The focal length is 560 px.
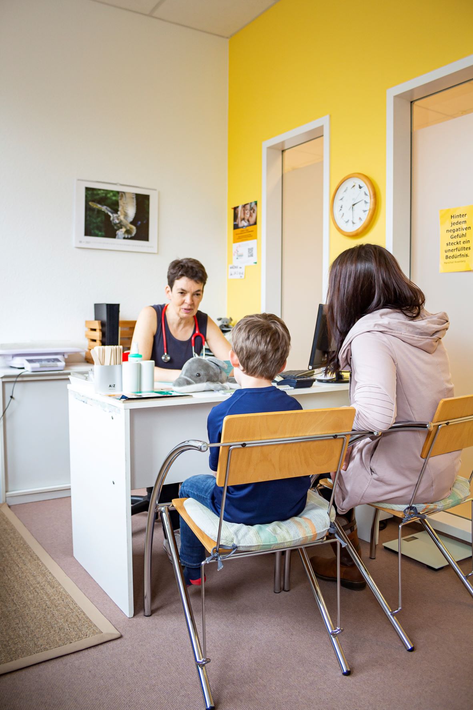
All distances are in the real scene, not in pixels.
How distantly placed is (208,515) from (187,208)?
311cm

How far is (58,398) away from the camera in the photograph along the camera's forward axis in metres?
3.29

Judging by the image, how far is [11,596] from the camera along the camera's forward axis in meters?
2.07

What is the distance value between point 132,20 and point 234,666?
4071 mm

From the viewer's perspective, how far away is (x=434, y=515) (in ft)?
8.81

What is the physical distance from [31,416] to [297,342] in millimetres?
1943

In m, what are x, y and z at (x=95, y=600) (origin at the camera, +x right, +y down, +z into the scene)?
(-0.51, 0.90, 2.05)

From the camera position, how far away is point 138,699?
151 centimetres

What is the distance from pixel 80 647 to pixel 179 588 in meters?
0.38

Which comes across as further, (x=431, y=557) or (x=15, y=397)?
(x=15, y=397)

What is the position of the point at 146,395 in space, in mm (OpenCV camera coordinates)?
(-316, 143, 1960)

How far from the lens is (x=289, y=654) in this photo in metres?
1.72

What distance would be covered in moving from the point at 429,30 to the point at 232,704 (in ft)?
9.74

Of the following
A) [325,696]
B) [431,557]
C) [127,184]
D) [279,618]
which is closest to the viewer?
[325,696]

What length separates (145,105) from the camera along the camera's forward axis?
4047 mm

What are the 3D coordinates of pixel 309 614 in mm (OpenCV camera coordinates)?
(258, 910, 1965)

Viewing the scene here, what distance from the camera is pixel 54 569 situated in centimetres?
230

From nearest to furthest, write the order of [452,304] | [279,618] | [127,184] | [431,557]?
1. [279,618]
2. [431,557]
3. [452,304]
4. [127,184]

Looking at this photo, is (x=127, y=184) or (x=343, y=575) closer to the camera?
(x=343, y=575)

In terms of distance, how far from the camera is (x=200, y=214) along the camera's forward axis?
14.3 feet

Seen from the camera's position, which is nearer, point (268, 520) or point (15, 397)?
point (268, 520)

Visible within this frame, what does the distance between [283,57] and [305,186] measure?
86cm

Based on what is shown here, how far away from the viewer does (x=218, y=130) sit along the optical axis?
173 inches
